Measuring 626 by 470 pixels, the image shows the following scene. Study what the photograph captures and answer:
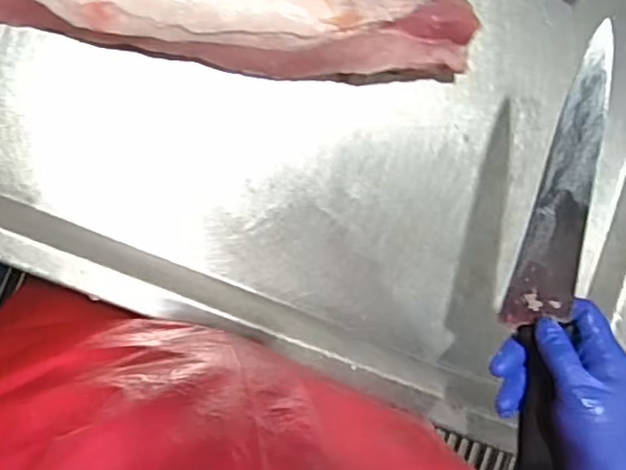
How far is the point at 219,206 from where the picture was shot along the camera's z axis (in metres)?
0.580

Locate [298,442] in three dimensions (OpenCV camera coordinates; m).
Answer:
(-0.009, 0.107, 0.351)

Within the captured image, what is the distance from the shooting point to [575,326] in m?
0.488

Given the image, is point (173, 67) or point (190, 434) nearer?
point (190, 434)

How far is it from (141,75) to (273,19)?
0.143 meters

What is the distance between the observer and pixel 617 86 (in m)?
0.649

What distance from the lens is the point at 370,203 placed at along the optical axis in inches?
23.70

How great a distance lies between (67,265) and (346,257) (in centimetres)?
25.2

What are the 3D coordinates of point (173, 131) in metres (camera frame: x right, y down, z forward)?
(-0.133, -0.099, 0.574)

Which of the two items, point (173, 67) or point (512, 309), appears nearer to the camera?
point (512, 309)

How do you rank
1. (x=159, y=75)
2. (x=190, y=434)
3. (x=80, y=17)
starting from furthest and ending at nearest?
1. (x=159, y=75)
2. (x=80, y=17)
3. (x=190, y=434)

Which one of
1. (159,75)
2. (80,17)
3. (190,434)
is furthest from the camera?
(159,75)

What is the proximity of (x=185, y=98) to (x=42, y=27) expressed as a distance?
0.141 meters

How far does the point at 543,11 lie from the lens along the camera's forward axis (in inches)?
24.38

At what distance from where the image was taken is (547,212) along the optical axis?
489 millimetres

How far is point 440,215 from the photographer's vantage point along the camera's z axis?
2.019ft

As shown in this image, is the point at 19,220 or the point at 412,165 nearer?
the point at 19,220

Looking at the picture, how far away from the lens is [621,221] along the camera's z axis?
0.638 metres

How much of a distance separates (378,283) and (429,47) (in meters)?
0.226

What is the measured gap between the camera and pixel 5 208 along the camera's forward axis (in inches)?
20.97

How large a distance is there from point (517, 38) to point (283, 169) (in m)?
0.275

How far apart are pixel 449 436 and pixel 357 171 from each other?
0.252 m

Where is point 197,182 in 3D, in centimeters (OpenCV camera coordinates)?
(-11.0, -5.1, 57.8)
